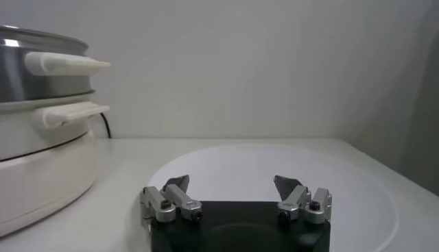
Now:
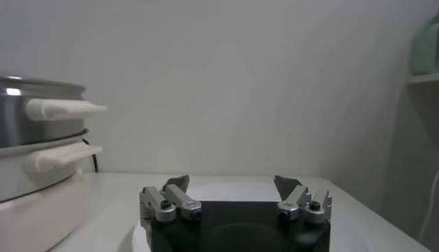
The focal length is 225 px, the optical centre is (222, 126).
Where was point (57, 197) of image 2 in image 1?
[69, 155]
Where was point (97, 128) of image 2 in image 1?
[107, 91]
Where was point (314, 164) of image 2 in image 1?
[329, 127]
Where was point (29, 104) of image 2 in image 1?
[28, 56]
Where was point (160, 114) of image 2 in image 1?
[169, 77]
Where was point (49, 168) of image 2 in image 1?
[57, 125]
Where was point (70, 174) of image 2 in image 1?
[81, 134]
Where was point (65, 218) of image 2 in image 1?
[79, 176]
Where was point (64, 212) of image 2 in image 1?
[77, 170]
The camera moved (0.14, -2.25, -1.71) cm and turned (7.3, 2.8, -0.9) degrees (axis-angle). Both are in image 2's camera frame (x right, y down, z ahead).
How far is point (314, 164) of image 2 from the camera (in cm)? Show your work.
Match in image 1: (329, 127)
Lens distortion: small
Corrected for the turn = (329, 127) rotated by (-7.3, -2.8, 0.9) degrees = (316, 157)
Parallax in y = 157 − 164 = -7 px, too small to triangulate
Depth ≈ 64.0 cm
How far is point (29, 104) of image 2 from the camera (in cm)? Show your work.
Match in image 1: (28, 56)
Lens distortion: small
Corrected for the turn = (28, 56) rotated by (-7.3, -2.8, 0.9) degrees = (16, 81)
Parallax in y = 81 − 104 = -23 px
Pixels from centre = 81 − 126 = -45 px
Depth = (focal length × move down − pixels from centre × move ahead) / parallax = (225 × (-2.25) − (-45) × (-1.71)) / (-23) = (-506.25 − 76.95) / (-23) = -583.2 / (-23) = 25.4 cm
